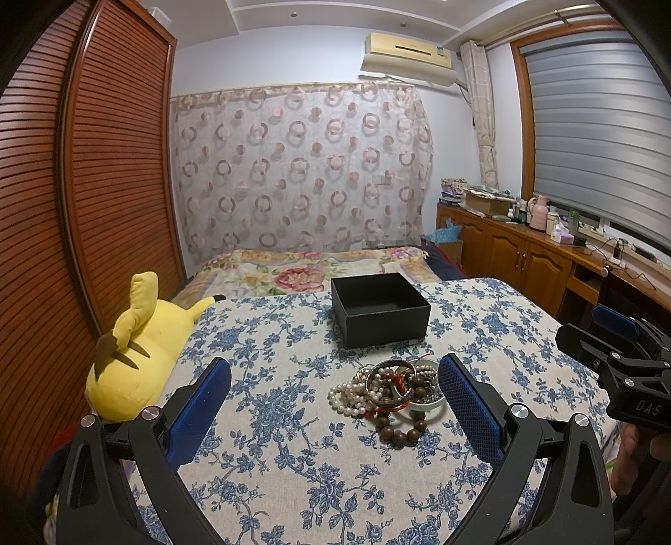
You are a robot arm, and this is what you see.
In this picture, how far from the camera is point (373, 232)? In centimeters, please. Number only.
231.5
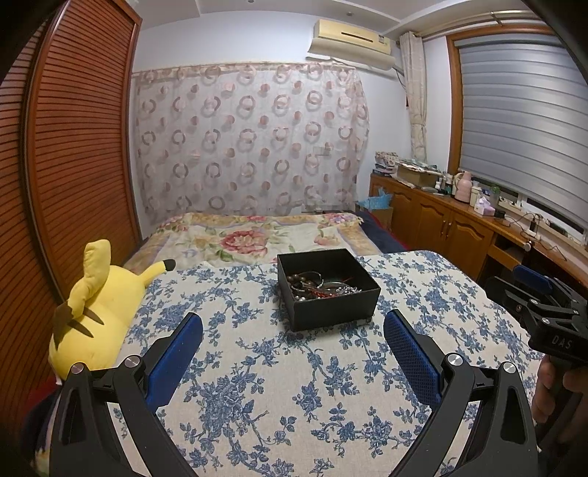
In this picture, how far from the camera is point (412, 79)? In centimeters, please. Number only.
155.7
